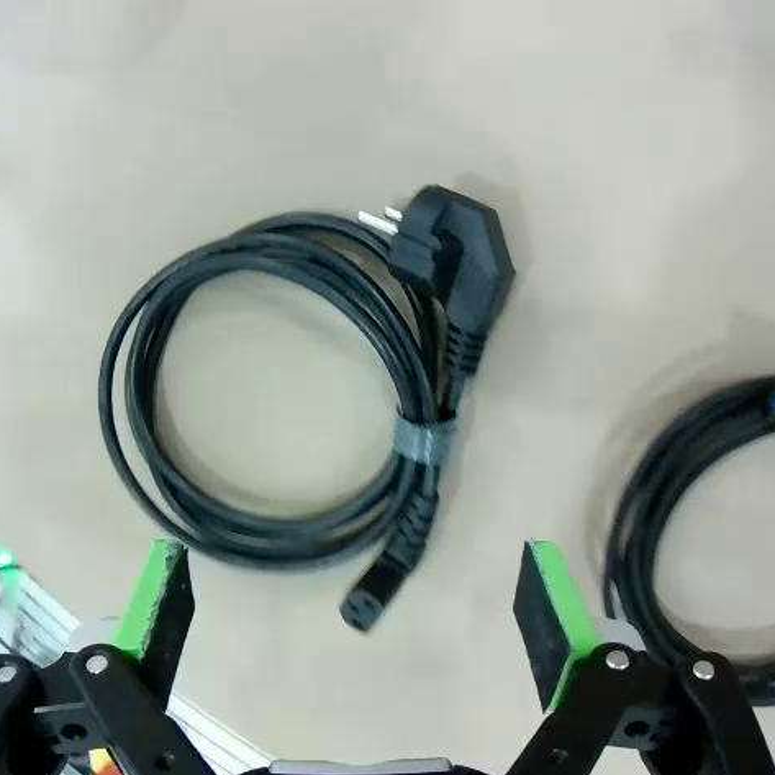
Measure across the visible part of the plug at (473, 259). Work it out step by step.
Actual span ≈ 3.3 cm
Opposite edges: (420, 291), (505, 241)
Apparent span = √((505 - 420)² + (291 - 241)²) = 99 px
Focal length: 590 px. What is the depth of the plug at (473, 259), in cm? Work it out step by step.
Depth = focal length · actual span / apparent span = 590 · 3.3 / 99 = 19.7 cm
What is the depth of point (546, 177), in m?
0.193
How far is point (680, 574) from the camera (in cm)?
20.5
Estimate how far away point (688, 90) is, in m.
0.167
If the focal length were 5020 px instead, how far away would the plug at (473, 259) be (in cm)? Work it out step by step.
Depth = focal length · actual span / apparent span = 5020 · 3.3 / 99 = 167.3 cm
